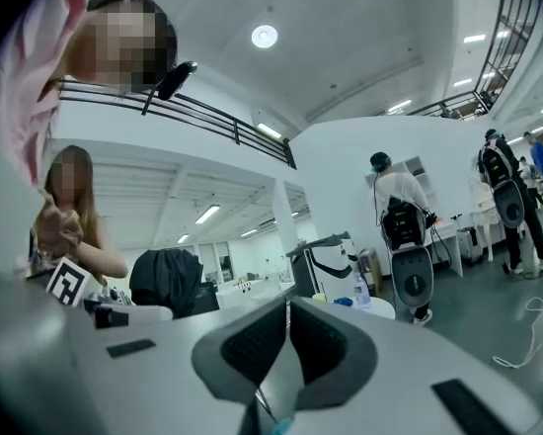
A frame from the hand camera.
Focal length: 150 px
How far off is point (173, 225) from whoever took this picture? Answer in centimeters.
about 402.9 cm
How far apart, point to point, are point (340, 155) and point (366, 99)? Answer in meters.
about 4.425 m
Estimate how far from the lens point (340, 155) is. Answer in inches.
about 104.6 in
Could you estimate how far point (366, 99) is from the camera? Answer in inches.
about 168.2 in
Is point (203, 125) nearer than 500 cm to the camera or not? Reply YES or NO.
YES
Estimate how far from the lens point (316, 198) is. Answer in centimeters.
about 302.0 cm
